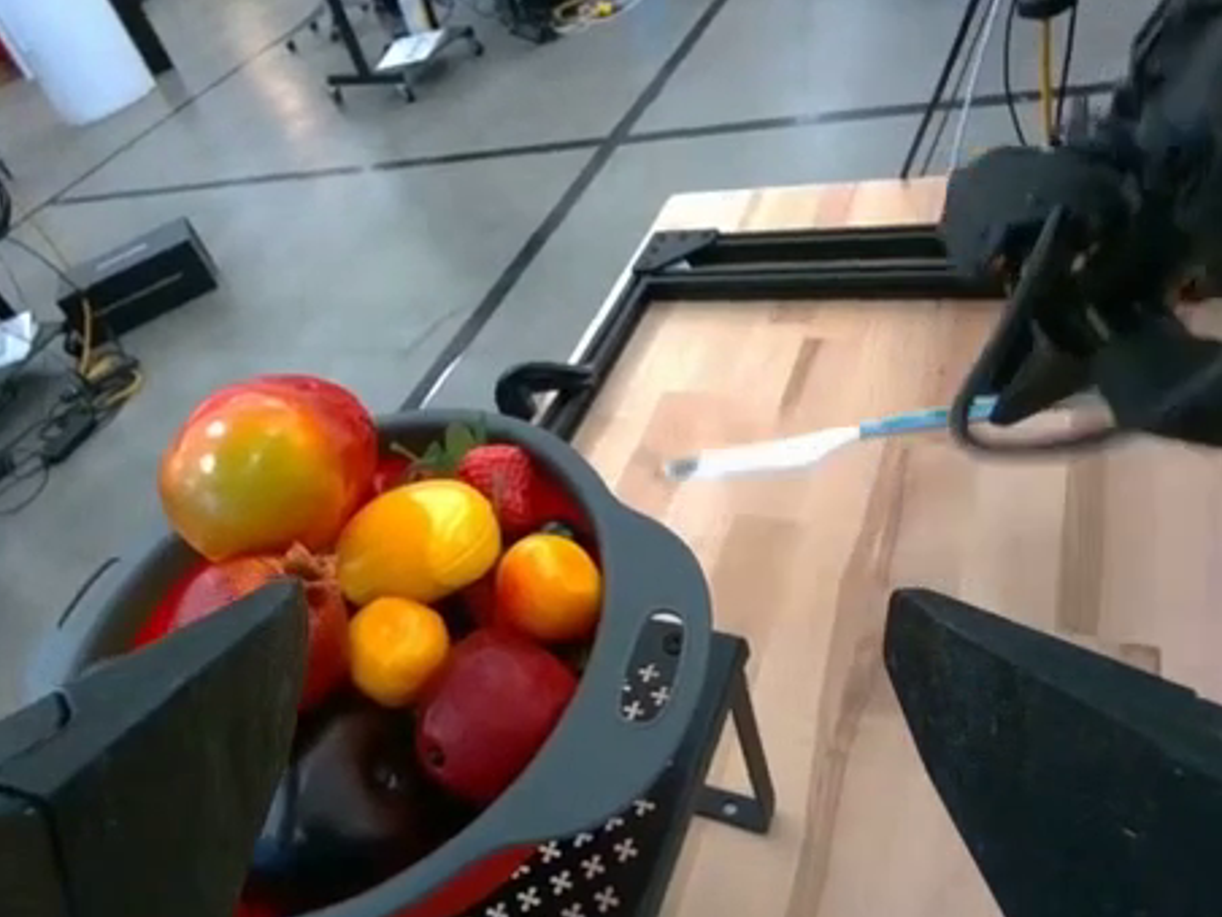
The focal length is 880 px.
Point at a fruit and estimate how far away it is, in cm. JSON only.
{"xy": [379, 609], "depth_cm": 25.3}
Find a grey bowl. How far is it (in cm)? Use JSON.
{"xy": [593, 688], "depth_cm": 22.5}
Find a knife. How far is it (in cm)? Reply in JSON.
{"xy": [798, 453], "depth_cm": 56.6}
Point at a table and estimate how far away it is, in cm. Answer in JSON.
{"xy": [1163, 574], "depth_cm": 42.7}
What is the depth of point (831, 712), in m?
0.431
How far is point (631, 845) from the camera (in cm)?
27.7
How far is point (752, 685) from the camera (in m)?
0.456
